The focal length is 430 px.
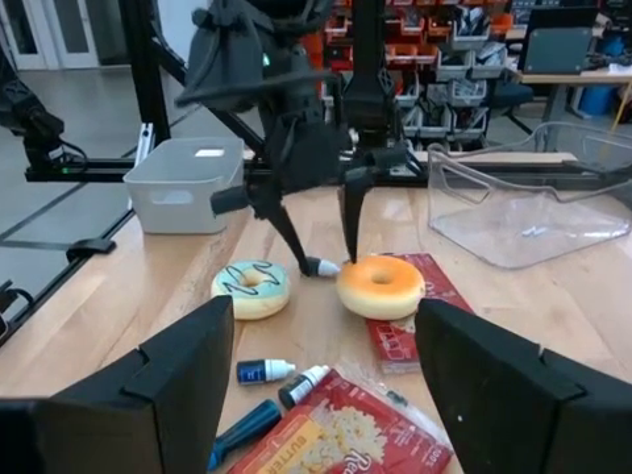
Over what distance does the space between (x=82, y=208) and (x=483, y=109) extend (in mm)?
2469

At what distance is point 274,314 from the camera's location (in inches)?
16.79

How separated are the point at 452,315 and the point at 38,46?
6.56 m

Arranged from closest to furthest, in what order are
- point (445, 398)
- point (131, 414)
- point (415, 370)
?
point (131, 414) < point (445, 398) < point (415, 370)

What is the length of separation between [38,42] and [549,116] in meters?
5.73

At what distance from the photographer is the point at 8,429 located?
0.03 metres

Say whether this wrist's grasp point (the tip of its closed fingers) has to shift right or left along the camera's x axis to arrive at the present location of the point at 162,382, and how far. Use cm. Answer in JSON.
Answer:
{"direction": "left", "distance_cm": 2.4}

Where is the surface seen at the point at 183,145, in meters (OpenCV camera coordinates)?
(-0.221, -0.152, 0.693)

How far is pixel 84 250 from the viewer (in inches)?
21.11

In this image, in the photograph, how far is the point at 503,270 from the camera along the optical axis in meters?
0.50

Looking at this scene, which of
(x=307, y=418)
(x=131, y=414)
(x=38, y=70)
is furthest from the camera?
(x=38, y=70)

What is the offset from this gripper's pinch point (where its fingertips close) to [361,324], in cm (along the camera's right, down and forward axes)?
(4.2, 6.6, 31.0)

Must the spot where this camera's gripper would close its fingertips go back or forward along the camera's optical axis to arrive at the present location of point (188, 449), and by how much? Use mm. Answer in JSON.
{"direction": "back", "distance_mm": 37}

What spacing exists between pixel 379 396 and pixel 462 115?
2.15 meters

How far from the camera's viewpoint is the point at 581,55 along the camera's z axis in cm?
194.2

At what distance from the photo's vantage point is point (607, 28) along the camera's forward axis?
261.8cm

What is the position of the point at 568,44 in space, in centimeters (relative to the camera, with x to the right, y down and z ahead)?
(108.5, -83.5, 192.9)

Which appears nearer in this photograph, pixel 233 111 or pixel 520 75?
pixel 233 111

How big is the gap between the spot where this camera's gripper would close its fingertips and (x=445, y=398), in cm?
3.5

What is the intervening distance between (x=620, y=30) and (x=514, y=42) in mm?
974

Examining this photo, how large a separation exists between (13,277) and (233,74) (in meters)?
2.25

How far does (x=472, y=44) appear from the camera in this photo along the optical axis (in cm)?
200.0

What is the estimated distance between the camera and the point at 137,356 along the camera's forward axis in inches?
2.75

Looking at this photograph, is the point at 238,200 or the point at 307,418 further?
the point at 238,200

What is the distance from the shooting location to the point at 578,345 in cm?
39.4

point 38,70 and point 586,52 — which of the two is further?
point 38,70

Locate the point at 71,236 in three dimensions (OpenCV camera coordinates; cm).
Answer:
(-142.4, -0.3, 236.0)
